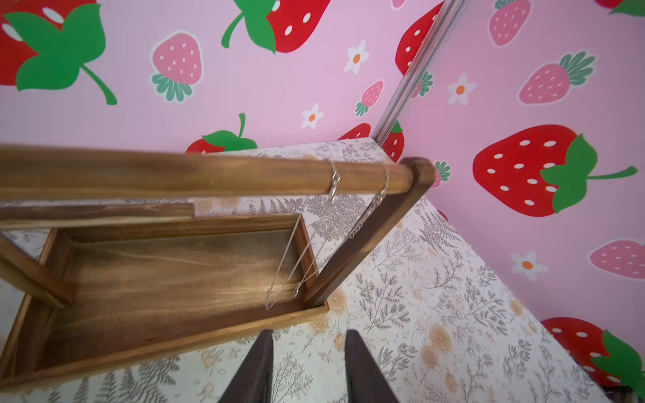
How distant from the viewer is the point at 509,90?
1.473 feet

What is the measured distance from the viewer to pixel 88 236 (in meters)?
0.266

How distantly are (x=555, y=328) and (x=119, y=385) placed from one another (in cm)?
74.8

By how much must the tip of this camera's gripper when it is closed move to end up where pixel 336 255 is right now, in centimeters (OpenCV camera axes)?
(2.2, -0.6, 13.4)

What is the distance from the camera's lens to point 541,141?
42.9 cm

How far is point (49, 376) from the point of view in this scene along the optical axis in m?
0.190

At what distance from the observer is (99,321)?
0.235 metres

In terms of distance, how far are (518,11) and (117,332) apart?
76.2 cm

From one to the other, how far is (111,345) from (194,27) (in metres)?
0.374

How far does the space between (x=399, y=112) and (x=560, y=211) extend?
0.408 m

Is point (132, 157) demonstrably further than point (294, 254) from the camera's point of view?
No

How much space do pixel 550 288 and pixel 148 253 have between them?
732 mm

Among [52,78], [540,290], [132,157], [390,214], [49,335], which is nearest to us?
[132,157]

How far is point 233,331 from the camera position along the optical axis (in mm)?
240

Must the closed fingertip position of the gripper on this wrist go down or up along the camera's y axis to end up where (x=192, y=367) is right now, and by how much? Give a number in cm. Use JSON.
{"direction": "down", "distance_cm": 10.5}

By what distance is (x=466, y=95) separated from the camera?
0.508m

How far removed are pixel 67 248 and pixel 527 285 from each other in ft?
2.624

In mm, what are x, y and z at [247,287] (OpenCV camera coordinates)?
(-89, 99, 302)

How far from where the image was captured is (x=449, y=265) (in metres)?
0.433

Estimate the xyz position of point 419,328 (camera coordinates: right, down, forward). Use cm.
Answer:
(15.7, 16.8, 33.7)

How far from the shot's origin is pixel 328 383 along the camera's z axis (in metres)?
0.264

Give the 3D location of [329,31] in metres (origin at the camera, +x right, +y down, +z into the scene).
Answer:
(0.027, -0.302, 0.408)

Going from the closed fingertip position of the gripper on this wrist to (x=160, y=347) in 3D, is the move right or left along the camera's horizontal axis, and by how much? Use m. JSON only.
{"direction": "left", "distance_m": 0.152}

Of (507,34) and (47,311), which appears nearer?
(47,311)

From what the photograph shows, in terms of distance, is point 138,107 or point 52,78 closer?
point 52,78

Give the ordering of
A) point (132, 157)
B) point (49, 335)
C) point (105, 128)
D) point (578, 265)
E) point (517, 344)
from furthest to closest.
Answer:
point (578, 265), point (517, 344), point (105, 128), point (49, 335), point (132, 157)

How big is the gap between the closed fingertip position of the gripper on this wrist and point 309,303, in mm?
210
